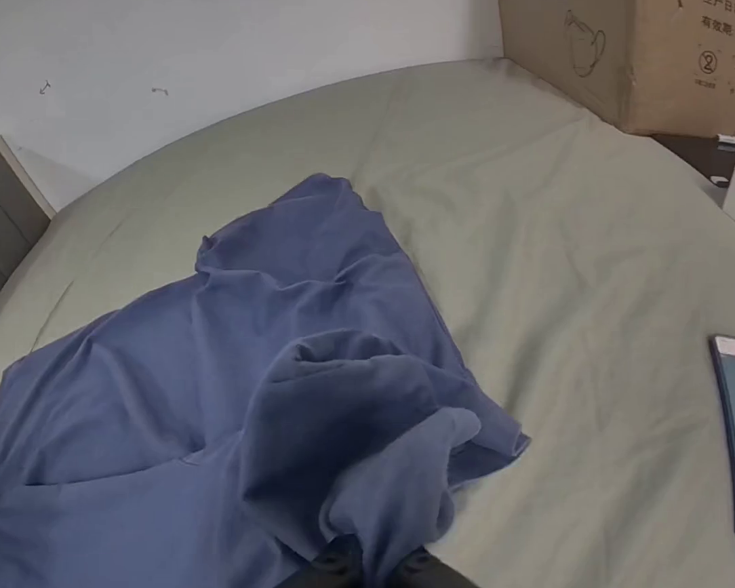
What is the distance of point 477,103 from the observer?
0.617 m

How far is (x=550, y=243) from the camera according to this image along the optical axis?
32.2 cm

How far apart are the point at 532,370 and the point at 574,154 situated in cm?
34.5

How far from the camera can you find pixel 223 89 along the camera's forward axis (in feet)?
3.114

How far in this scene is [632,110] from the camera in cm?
46.2

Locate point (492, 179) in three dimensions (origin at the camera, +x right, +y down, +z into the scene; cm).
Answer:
(13.8, -13.4, 41.5)

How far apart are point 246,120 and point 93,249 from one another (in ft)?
1.585

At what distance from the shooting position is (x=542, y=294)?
0.282 meters

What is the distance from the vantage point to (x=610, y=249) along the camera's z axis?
12.01 inches

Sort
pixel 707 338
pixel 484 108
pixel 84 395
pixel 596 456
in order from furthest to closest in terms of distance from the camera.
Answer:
pixel 484 108 > pixel 84 395 > pixel 707 338 > pixel 596 456

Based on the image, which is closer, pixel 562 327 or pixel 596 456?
pixel 596 456

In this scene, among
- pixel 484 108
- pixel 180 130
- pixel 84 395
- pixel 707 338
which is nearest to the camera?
pixel 707 338

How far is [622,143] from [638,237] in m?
0.239

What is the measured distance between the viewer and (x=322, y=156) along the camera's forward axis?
0.561 metres

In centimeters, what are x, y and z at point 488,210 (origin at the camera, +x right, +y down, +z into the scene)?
(11.9, -8.7, 37.3)

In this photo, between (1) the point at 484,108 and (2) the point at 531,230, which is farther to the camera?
(1) the point at 484,108

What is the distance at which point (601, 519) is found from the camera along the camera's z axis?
159 millimetres

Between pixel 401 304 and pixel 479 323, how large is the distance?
59 mm

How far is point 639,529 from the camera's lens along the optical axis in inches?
5.84

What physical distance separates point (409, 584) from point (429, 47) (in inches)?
44.53

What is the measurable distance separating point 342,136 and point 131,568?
2.040 feet

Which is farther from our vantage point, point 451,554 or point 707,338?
point 707,338

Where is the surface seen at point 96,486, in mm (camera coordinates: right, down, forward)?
(-224, 143, 234)
